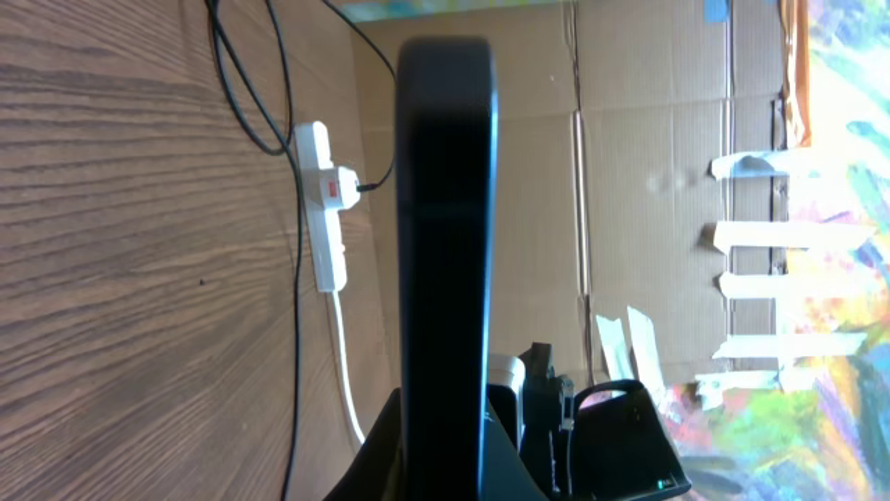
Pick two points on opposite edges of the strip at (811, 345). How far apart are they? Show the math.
Actual size ≈ 31.1 cm
Opposite edges: (720, 347), (861, 344)
Size in pixels = √((861 − 720)² + (347 − 344)²) = 141 px
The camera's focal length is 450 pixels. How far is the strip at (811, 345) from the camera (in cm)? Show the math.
Distance from the camera = focal length × actual size / size in pixels = 450 × 31.1 / 141 = 99.3 cm
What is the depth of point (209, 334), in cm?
31.5
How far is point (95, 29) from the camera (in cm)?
23.5
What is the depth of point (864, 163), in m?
0.929
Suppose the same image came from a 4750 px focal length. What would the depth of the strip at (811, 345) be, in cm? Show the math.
Distance from the camera = focal length × actual size / size in pixels = 4750 × 31.1 / 141 = 1047.7 cm
